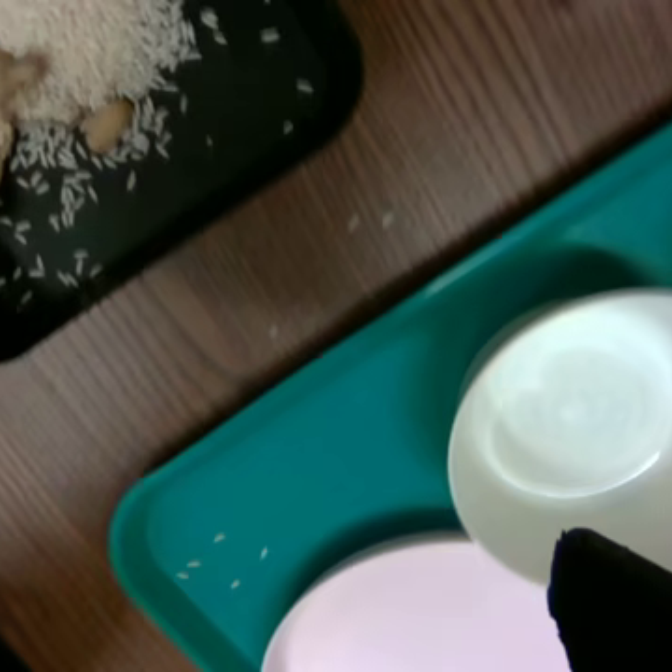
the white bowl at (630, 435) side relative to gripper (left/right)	Right
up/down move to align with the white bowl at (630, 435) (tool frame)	Down 7.8 cm
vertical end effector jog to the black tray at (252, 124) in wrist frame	Up 4.3 cm
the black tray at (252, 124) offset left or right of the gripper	Left 0.4 cm
